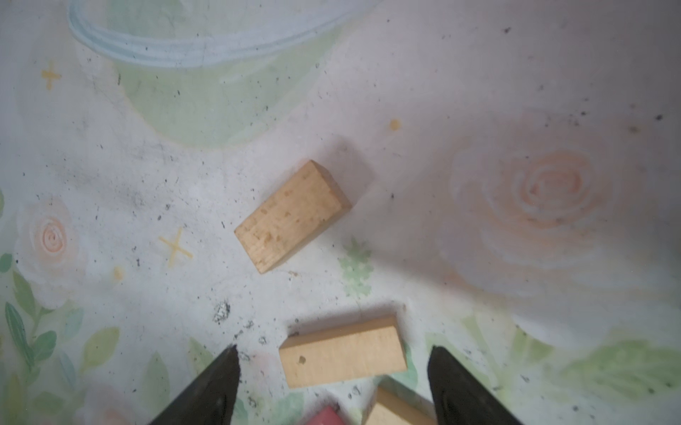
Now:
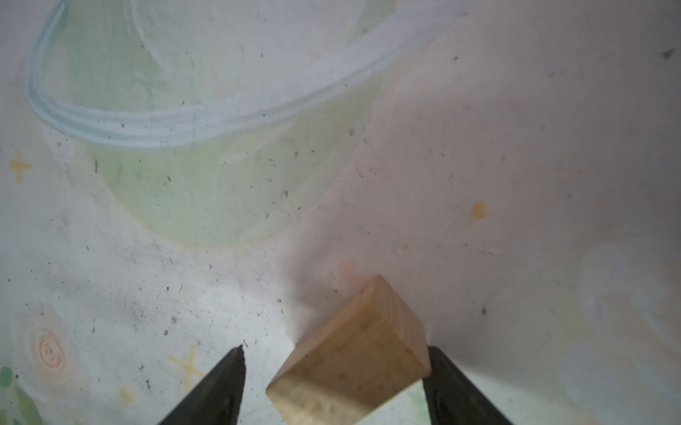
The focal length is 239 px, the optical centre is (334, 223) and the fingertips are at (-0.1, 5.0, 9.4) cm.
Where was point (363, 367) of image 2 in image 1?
[301, 205]
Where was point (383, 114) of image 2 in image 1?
[339, 54]
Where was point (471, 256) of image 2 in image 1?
[387, 157]
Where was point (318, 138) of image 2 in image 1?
[293, 68]
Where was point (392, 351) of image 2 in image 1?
[320, 194]
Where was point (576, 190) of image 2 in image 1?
[453, 113]
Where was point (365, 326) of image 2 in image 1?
[305, 177]
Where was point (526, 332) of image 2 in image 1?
[417, 211]
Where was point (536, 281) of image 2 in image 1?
[425, 174]
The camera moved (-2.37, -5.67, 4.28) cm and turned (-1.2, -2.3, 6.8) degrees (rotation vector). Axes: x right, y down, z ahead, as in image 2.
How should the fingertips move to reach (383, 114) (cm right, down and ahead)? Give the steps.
Match in image 1: (339, 54)
Lens distortion: small, but non-square pixels can throw off triangulation
Depth by eye ≈ 10.1 cm
Right of the camera ≈ 2.1 cm
Down from the camera ≈ -4.3 cm
Offset = (right, down, depth) − fingertips = (2.1, -4.3, 10.1) − (-0.1, 5.0, 9.4) = (2.2, -9.3, 0.7) cm
Is that point where the fingertips would close? no
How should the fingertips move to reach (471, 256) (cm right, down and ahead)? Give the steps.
Match in image 1: (387, 157)
Lens distortion: small
Corrected for the turn = (387, 157) rotated by (1.2, 2.3, -6.8) degrees = (389, 144)
Disparity in y = 144 − 256 = -112 px
Pixels from centre = 144 − 223 = -79 px
Depth = (focal length × move down − pixels from centre × move ahead) / disparity = (239 × (-5.67) − (-79) × 4.28) / (-112) = (-1355.13 − (-338.12)) / (-112) = -1017.01 / (-112) = 9.1 cm
Right of the camera = (x − centre x) × depth / focal length = (471 − 334) × 9.1 / 239 = 5.2 cm
Down from the camera = (y − centre y) × depth / focal length = (256 − 223) × 9.1 / 239 = 1.3 cm
Offset = (right, down, depth) − fingertips = (5.2, 1.3, 9.1) − (-0.1, 5.0, 9.4) = (5.3, -3.7, -0.3) cm
Is that point where the fingertips would close? no
